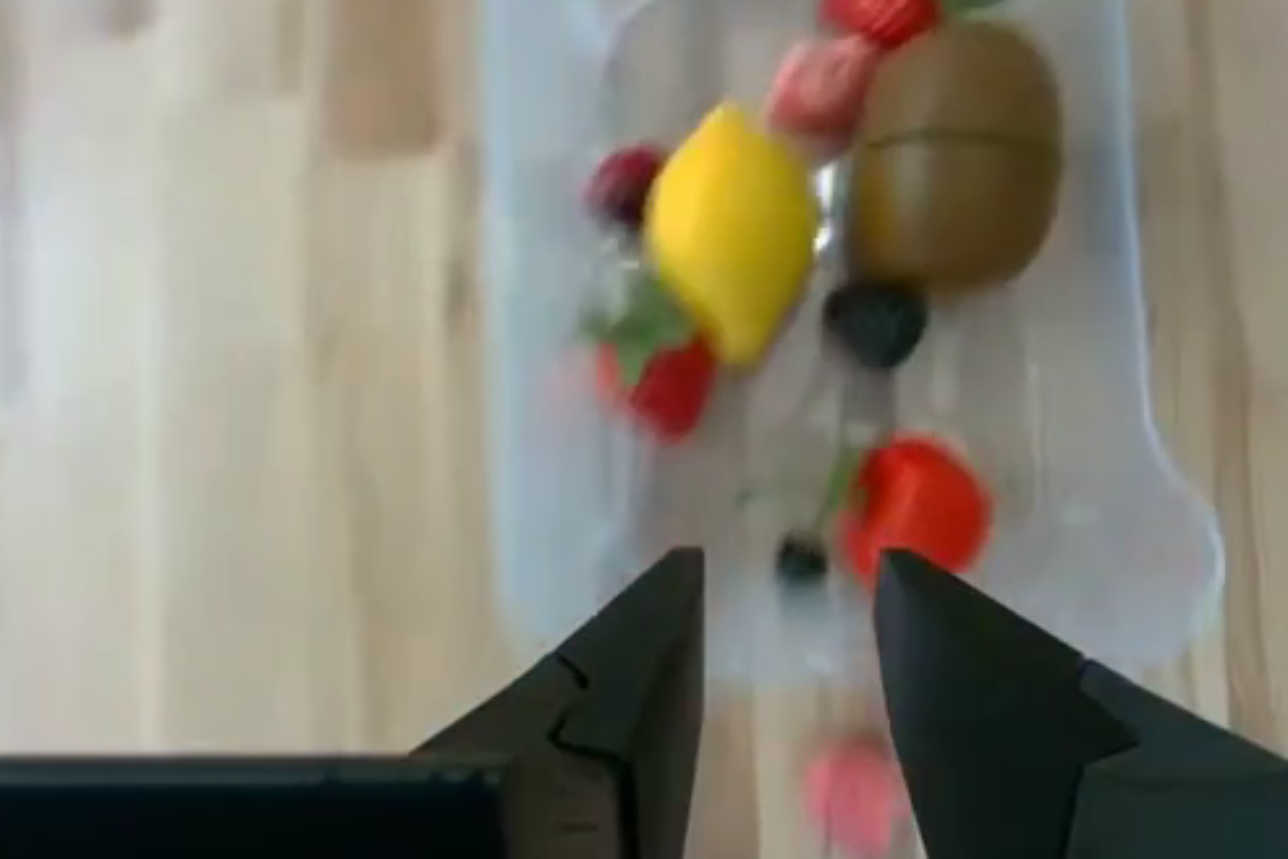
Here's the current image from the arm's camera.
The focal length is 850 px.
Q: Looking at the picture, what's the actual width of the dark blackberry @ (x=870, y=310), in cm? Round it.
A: 3 cm
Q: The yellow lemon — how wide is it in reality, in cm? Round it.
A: 5 cm
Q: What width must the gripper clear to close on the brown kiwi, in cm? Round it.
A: 5 cm
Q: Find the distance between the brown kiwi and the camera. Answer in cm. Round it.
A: 19 cm
